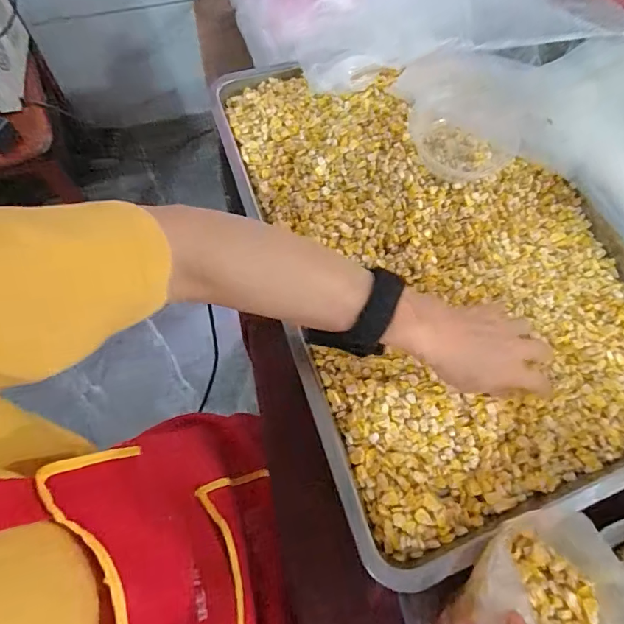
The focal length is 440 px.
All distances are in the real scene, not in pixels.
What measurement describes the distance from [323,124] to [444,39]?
18.5 cm

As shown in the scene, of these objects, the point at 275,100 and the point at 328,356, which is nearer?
the point at 328,356

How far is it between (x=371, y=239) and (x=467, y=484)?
0.26 m

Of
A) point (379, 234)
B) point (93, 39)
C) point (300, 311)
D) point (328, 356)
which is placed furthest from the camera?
point (93, 39)

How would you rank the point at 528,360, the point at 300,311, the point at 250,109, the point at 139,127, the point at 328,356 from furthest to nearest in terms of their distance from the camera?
the point at 139,127 → the point at 250,109 → the point at 328,356 → the point at 528,360 → the point at 300,311

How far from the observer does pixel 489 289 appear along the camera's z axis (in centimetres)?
44.9

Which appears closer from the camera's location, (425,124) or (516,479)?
(516,479)

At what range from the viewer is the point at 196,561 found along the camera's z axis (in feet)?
1.25

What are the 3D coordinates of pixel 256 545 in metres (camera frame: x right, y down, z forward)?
(-0.050, 0.221, 0.457)

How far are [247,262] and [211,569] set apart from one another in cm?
26.0

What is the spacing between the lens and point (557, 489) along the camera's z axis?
0.39 m

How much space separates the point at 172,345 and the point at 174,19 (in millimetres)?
854

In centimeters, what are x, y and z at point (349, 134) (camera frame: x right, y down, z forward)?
(4.5, -20.9, 49.1)

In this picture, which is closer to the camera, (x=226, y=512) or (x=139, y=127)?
(x=226, y=512)

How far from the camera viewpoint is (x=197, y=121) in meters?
1.41

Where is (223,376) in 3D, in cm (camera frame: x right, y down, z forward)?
(-20.2, 14.1, 107.5)

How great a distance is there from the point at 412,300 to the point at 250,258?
0.12 meters

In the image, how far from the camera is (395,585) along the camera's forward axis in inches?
13.89

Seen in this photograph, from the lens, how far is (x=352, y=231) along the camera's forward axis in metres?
0.47

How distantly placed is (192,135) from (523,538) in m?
1.44

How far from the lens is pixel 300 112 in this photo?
534 millimetres

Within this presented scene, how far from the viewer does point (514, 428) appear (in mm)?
407

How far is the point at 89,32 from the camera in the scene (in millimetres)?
1110
